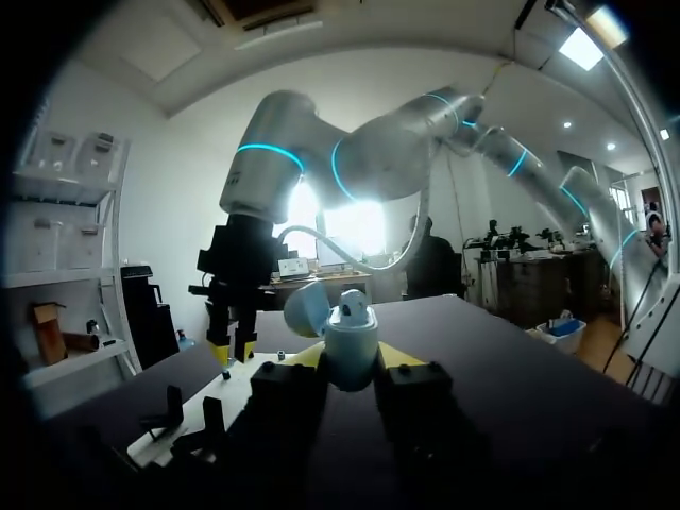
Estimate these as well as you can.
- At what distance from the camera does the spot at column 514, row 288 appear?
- 148 centimeters.
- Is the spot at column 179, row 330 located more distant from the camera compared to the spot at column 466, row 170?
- No.
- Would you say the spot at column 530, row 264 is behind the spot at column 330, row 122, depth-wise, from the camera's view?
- No.
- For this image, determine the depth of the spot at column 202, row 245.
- 205 centimeters.
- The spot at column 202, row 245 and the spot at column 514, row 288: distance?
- 306 centimeters.
